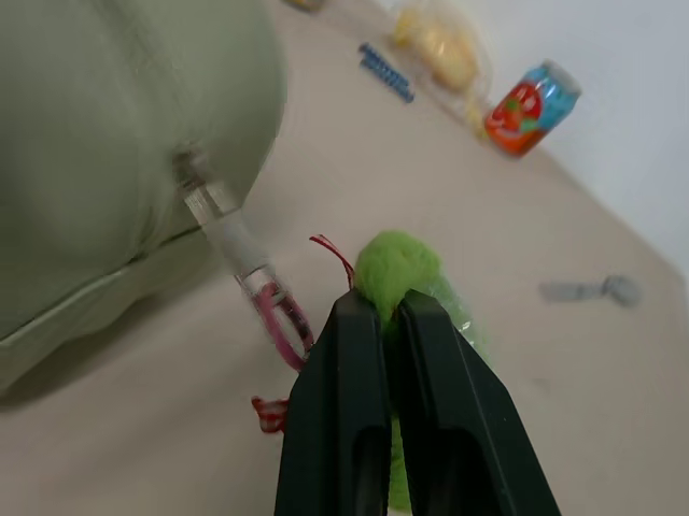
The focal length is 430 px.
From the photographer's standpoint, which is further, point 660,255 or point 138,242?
point 660,255

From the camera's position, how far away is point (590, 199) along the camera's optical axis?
0.55 metres

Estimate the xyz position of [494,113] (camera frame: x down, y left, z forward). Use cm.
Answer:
(-16.7, -18.0, 48.5)

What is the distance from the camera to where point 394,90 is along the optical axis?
456 mm

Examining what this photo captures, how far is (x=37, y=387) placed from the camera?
15.6 centimetres

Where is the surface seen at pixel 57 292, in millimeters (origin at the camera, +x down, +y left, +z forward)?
(9, 72, 108)

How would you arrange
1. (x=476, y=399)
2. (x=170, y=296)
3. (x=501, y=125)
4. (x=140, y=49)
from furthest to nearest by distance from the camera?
1. (x=501, y=125)
2. (x=170, y=296)
3. (x=140, y=49)
4. (x=476, y=399)

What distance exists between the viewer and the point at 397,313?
3.26 inches

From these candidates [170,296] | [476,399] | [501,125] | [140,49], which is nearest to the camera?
[476,399]

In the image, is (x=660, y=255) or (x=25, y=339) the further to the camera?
(x=660, y=255)

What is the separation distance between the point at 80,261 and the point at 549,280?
38.0 centimetres

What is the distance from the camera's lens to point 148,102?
98mm

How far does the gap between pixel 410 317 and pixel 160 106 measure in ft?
0.25

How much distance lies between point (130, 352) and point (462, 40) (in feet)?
1.60

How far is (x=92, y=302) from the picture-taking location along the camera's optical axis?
0.12 m

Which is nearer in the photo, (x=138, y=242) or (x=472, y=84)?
(x=138, y=242)

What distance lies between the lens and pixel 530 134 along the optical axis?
0.48 metres

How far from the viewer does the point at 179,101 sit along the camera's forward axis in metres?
0.10

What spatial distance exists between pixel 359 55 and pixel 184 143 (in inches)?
16.35

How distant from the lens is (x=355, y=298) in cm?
8.6

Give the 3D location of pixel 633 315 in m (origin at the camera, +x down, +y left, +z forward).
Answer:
(0.059, -0.299, 0.424)

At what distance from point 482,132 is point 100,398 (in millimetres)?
462
